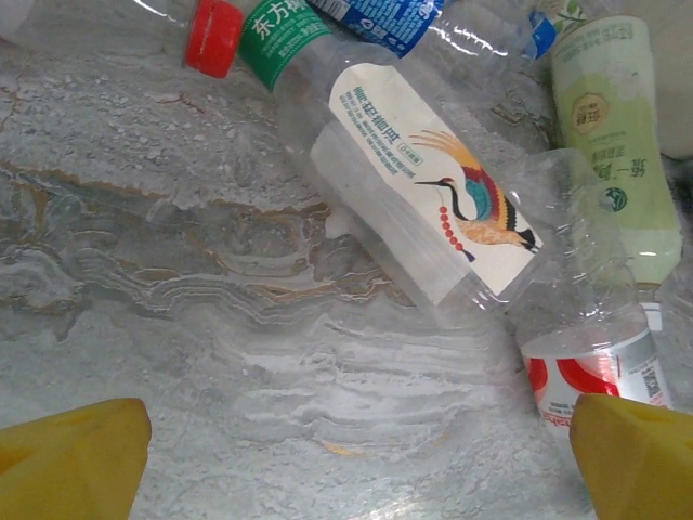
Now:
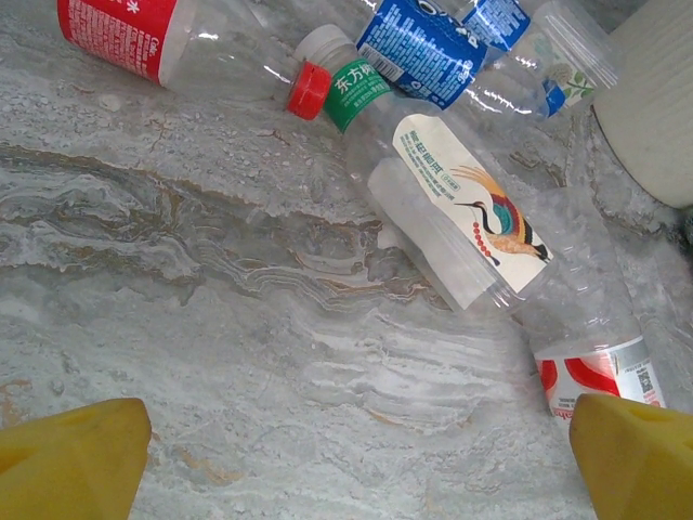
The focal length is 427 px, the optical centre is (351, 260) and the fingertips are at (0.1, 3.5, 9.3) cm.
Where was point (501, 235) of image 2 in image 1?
[476, 221]
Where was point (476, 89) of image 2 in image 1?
[444, 26]
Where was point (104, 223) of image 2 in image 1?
out of view
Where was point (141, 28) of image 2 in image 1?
out of view
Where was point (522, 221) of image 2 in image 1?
[503, 200]
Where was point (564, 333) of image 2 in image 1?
[556, 328]
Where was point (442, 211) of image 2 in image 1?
[399, 194]
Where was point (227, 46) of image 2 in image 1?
out of view
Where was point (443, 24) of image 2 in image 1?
out of view
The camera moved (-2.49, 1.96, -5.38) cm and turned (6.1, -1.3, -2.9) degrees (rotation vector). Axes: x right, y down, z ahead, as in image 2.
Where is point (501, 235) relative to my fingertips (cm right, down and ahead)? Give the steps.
In image 1: (476, 221)
Lens distortion: small
Without the rotation = (476, 221) rotated by (-6.1, 1.3, 2.9) degrees = (487, 273)
Parallax in y = 273 - 235 = 38 px
Pixels from centre = 273 - 260 = 13 px
Depth = (focal length × move down - pixels from centre × move ahead) / parallax = (427 × 1.96 - 13 × (-5.38)) / 38 = (836.92 - (-69.94)) / 38 = 906.86 / 38 = 23.9 cm
Right of the camera = (x - centre x) × depth / focal length = (501 - 351) × 23.9 / 427 = 8.4 cm
Down from the camera = (y - centre y) × depth / focal length = (235 - 260) × 23.9 / 427 = -1.4 cm
Offset = (right, down, depth) - fingertips = (8.4, -1.4, 23.9) - (0.1, 3.5, 9.3) = (8.3, -4.9, 14.6) cm
Would closing now pinch that exact spot? no
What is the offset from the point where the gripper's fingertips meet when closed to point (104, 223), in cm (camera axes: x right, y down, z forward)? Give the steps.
In image 1: out of view, so can't triangulate
Depth ≈ 20.9 cm
Right of the camera ≈ -12.3 cm
Down from the camera ≈ -1.8 cm
Offset = (right, down, depth) - fingertips = (-12.3, -1.8, 20.9) - (0.1, 3.5, 9.3) = (-12.4, -5.3, 11.6) cm
Would closing now pinch that exact spot? no
